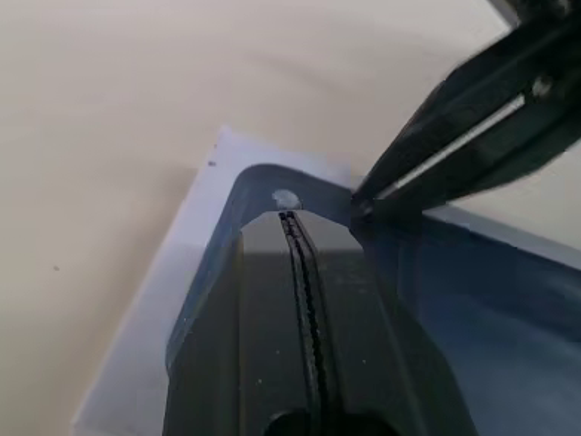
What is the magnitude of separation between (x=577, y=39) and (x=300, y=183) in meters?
0.078

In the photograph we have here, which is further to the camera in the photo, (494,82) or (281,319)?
(494,82)

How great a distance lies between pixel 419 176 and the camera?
0.160 metres

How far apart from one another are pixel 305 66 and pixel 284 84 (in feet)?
0.084

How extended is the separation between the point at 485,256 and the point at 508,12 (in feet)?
0.224

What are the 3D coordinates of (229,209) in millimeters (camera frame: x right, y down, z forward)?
(-16, -2, 152)

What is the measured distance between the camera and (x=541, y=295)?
0.166 m

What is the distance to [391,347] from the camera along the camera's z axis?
0.067m

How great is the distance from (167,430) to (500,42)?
129 millimetres

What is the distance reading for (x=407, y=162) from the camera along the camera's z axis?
15.8 centimetres

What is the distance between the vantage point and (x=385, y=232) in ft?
0.538

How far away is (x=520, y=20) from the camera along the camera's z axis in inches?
6.29

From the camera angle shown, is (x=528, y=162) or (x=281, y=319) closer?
(x=281, y=319)

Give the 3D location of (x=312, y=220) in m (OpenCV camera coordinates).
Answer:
(0.003, 0.000, 0.091)

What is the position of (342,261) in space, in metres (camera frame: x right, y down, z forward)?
(0.007, 0.005, 0.077)

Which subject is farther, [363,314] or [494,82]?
[494,82]

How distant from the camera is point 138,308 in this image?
0.128 metres

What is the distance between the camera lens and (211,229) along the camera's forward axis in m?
0.145

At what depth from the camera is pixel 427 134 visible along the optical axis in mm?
153
